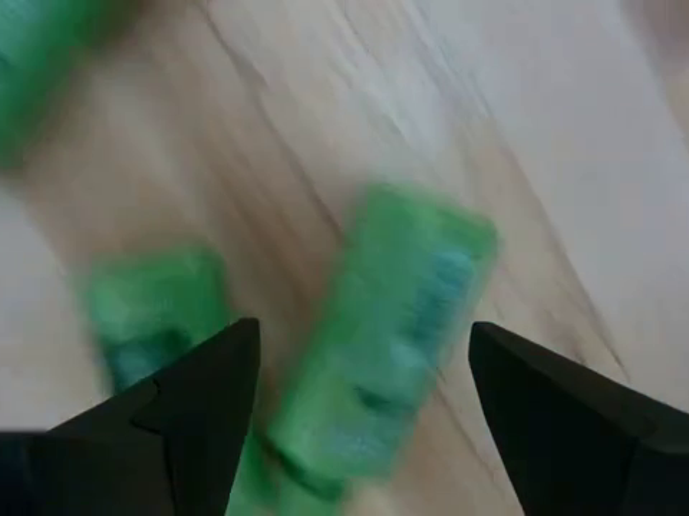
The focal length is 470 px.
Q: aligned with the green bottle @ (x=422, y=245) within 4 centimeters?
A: Yep
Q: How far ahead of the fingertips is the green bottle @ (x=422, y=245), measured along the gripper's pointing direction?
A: 16 millimeters
